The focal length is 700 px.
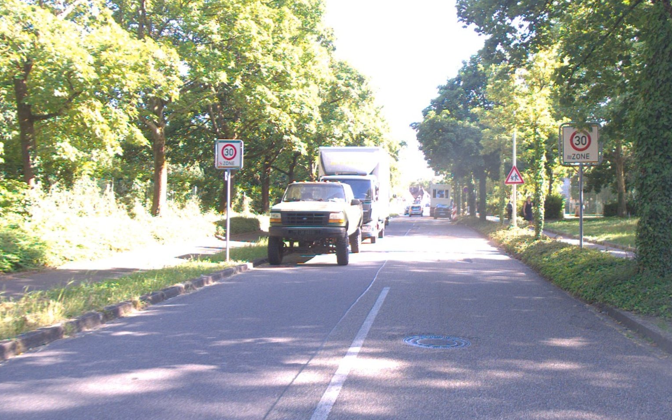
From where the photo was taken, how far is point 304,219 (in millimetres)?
17473

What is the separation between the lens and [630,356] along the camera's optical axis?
738cm

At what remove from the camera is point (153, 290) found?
11.6m

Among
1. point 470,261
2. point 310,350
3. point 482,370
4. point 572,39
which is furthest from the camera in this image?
point 470,261

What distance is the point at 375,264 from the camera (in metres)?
17.8

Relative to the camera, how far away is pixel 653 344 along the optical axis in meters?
8.19

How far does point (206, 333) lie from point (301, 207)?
9.07 m

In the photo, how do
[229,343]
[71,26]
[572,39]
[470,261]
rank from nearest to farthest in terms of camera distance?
[229,343], [572,39], [71,26], [470,261]

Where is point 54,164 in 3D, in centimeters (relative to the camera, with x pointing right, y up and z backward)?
(-776, 120, -1986)

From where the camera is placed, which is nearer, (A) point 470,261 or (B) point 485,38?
(B) point 485,38

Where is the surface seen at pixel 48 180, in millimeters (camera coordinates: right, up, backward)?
(-7908, 792, -19814)

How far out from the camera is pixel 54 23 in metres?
15.2

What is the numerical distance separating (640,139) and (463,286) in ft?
13.6

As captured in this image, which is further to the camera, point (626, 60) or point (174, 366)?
point (626, 60)

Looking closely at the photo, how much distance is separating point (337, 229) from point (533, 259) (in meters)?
5.13

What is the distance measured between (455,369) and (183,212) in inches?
869

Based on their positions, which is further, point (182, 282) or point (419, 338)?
point (182, 282)

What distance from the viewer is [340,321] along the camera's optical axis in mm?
9150

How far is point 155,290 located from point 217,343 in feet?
14.4

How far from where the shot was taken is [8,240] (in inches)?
572

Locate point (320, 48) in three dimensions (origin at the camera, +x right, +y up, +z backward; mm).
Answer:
(-561, 5778, -26437)

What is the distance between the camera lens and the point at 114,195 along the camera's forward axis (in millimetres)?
22355

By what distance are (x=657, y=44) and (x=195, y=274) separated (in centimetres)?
938
